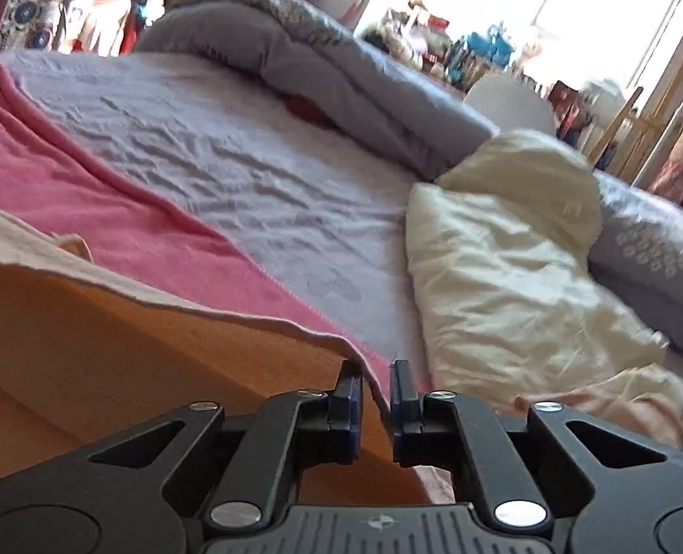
distance from camera to the pink blanket at pixel (13, 124): 374 mm.
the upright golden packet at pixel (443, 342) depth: No upright golden packet in this image.
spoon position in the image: Can't see any spoon.
the rolled grey duvet at pixel (342, 86) depth value: 842 mm.
